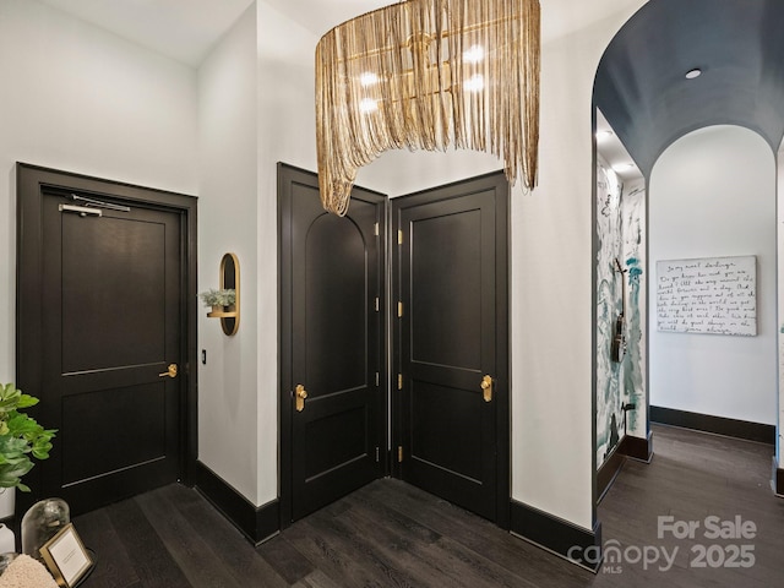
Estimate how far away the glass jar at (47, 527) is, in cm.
120.9
